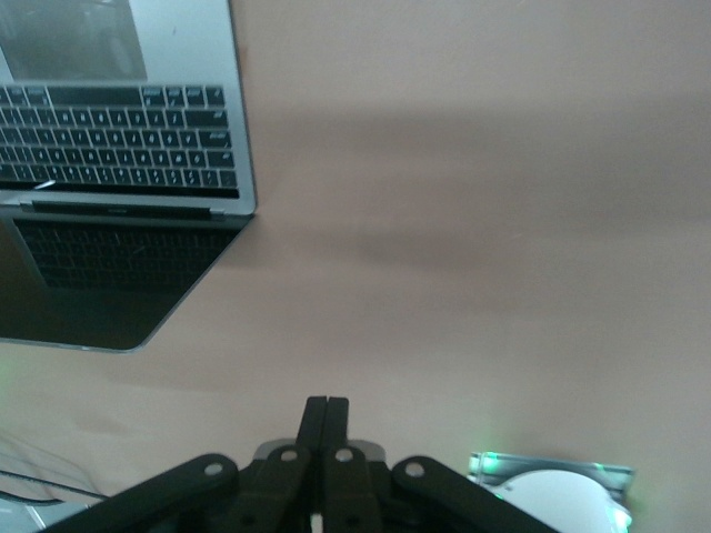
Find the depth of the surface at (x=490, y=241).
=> 41.5 centimetres
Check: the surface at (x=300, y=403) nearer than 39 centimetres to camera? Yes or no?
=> No
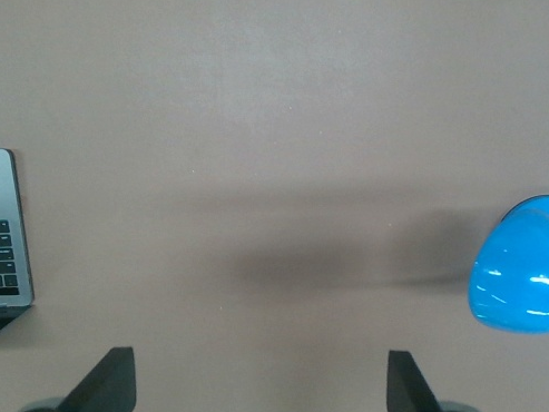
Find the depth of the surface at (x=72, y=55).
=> 53.8 centimetres
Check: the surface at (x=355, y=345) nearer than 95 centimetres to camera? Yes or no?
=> Yes
